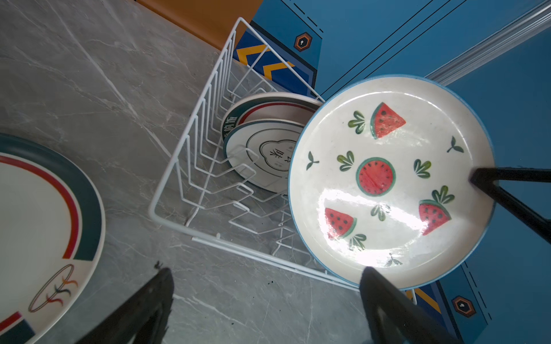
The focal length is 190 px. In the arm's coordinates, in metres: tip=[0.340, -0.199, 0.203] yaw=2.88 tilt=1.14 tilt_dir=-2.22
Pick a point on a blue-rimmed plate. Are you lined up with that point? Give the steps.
Blue-rimmed plate: at (52, 215)
Where the gripper would land if lowered vertically: (161, 288)
Error right in the image ≈ -0.112 m
Error up in the image ≈ 0.056 m
Image right, in the arm's axes = (cos(yaw), sin(yaw)) = (cos(2.88), sin(2.88)) = (-0.966, 0.259)
Image up, in the arm's axes = (-sin(yaw), cos(yaw)) = (-0.259, -0.966)
Move = error right * image right + error up * image up = -0.112 * (-0.966, 0.259) + 0.056 * (-0.259, -0.966) = (0.094, -0.083) m
New position = tip + move = (0.340, -0.199) + (0.094, -0.083) = (0.434, -0.282) m
Length of the move = sqrt(0.094^2 + (-0.083)^2) = 0.125 m
Lined up (within 0.02 m)? 0.125 >= 0.02, so no
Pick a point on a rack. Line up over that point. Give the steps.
Rack: at (201, 184)
Where the gripper would land if lowered vertically: (161, 288)
Error right in the image ≈ 0.024 m
Error up in the image ≈ 0.128 m
Image right, in the arm's axes = (cos(yaw), sin(yaw)) = (cos(2.88), sin(2.88)) = (-0.966, 0.259)
Image up, in the arm's axes = (-sin(yaw), cos(yaw)) = (-0.259, -0.966)
Move = error right * image right + error up * image up = 0.024 * (-0.966, 0.259) + 0.128 * (-0.259, -0.966) = (-0.056, -0.117) m
New position = tip + move = (0.340, -0.199) + (-0.056, -0.117) = (0.284, -0.316) m
Length of the move = sqrt((-0.056)^2 + (-0.117)^2) = 0.130 m
Lined up before the move (within 0.02 m)? 0.130 >= 0.02, so no
